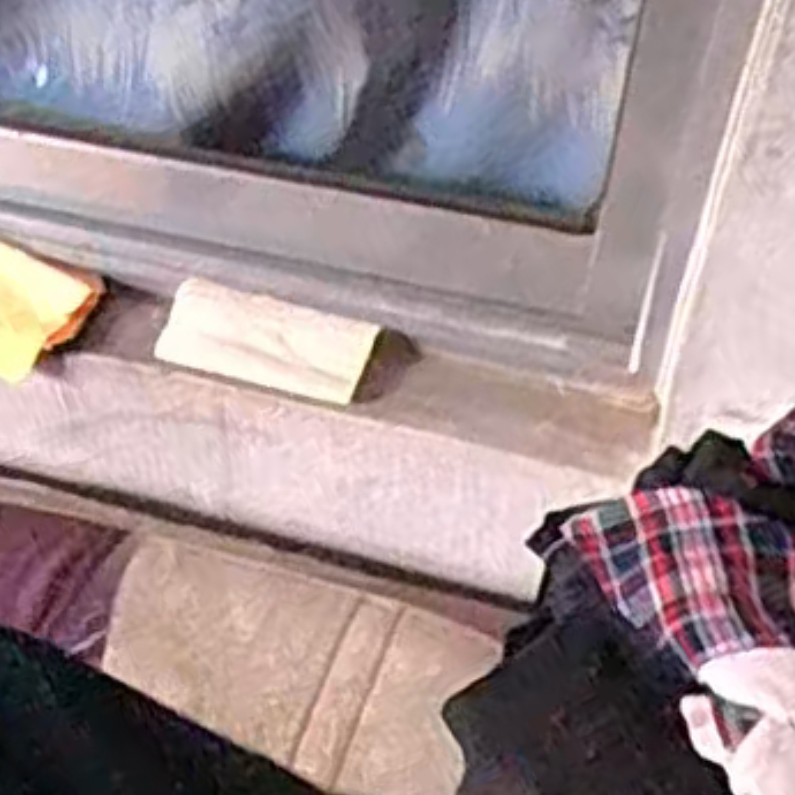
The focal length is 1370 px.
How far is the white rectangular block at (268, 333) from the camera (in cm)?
94.7
